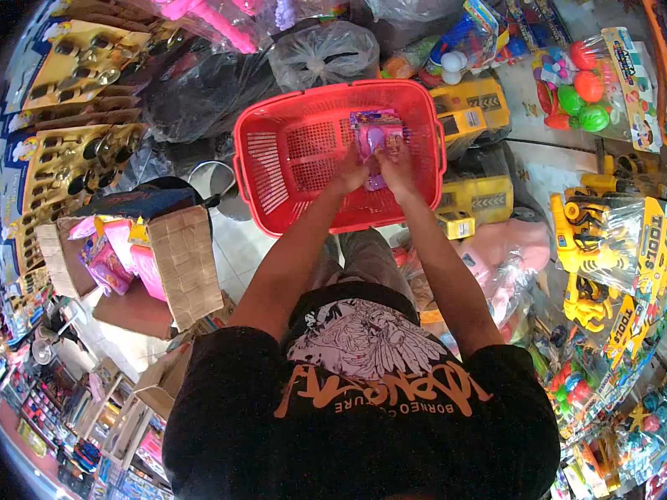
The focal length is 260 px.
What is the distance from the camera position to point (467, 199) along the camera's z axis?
921 millimetres

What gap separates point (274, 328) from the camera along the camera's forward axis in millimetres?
340

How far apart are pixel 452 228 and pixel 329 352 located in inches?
29.97

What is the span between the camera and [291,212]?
2.166ft

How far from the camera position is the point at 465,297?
0.349m

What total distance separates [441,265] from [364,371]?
21.0 cm

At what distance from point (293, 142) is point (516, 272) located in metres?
0.787

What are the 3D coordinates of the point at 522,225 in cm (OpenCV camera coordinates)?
(83.4, -10.9, 90.9)

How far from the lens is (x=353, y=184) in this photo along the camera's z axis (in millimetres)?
487

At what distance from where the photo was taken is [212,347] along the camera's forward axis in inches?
10.41

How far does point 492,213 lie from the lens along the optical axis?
3.016 ft

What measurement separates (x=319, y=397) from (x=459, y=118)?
83.9cm

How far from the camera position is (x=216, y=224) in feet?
4.617

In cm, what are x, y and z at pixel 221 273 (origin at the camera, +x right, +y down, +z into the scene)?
(-71.7, 14.9, 153.7)

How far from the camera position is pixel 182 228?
18.16 inches

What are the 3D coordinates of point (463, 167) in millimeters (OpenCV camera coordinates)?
(528, -342, 916)
